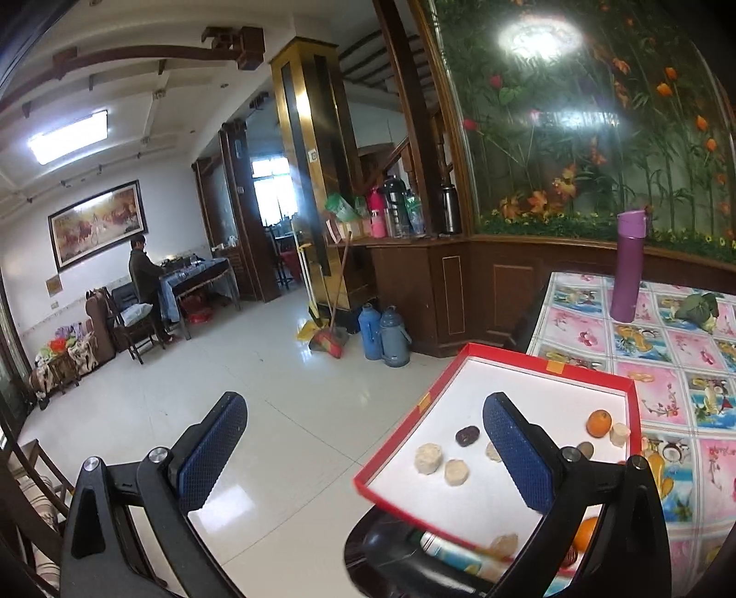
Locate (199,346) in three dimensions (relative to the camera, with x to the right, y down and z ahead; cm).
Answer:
(-175.9, 37.5, 264.7)

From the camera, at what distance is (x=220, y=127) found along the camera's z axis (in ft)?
9.177

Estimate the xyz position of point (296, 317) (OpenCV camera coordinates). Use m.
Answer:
(-0.715, 0.061, 2.927)

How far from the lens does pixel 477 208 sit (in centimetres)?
143.8

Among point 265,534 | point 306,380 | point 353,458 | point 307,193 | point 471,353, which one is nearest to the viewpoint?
point 471,353

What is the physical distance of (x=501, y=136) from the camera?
45.66 inches

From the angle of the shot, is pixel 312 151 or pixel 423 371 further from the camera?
pixel 312 151

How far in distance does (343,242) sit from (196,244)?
3690 millimetres

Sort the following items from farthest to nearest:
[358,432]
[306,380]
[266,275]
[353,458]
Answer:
1. [266,275]
2. [306,380]
3. [358,432]
4. [353,458]

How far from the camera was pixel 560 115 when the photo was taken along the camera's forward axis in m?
0.878

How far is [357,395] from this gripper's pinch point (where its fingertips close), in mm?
1521

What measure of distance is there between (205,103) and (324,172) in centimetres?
249.4

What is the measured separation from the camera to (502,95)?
1.027 m

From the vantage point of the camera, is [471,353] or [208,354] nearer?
[471,353]

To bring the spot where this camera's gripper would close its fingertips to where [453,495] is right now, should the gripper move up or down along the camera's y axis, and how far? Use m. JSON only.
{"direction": "down", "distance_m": 0.134}

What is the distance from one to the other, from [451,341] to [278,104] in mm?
2338

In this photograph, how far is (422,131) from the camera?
1431mm

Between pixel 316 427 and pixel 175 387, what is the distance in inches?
57.48

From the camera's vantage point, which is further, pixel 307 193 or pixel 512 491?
pixel 307 193

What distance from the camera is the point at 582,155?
0.907 metres

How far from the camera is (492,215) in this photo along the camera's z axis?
55.15 inches

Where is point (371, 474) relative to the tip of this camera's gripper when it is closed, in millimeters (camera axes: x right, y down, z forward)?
(7, 122, 110)

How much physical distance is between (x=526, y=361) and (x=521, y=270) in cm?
119.1

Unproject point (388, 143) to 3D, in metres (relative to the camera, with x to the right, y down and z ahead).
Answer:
(0.463, -3.250, 4.811)

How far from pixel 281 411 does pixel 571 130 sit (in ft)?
7.162

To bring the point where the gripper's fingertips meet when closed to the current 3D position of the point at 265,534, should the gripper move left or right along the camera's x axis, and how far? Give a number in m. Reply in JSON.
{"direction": "left", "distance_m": 0.386}

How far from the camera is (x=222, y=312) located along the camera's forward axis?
3.638 metres
